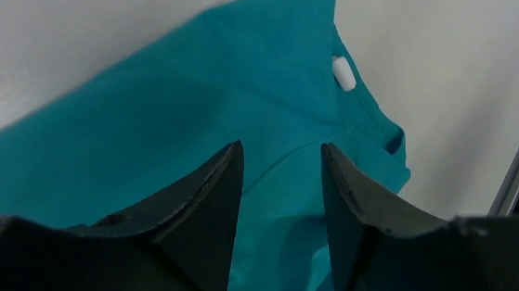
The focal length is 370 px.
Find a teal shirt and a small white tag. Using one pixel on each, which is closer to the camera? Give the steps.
Teal shirt: at (233, 94), depth ~ 22.5 cm
Small white tag: at (343, 73), depth ~ 27.1 cm
Depths: 22.5 < 27.1
Closer: teal shirt
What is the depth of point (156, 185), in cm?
19.8
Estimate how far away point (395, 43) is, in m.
0.31
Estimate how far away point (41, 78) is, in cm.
17.8
